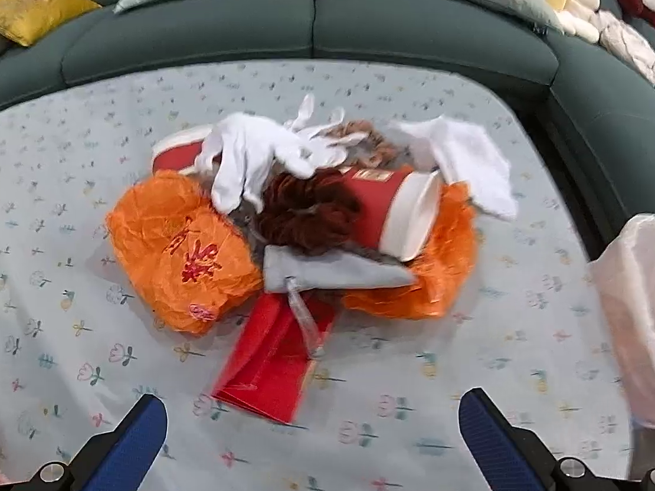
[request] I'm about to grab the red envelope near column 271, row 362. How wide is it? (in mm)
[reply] 53 millimeters
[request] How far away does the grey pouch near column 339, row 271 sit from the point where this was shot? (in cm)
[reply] 23.9 centimeters
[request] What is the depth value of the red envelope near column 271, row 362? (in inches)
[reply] 9.4 inches
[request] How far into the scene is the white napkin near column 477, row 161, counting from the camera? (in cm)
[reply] 32.4 centimeters
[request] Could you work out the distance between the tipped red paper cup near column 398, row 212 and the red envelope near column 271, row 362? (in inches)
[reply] 5.3 inches
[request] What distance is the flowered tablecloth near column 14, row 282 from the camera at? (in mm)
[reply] 266 millimeters
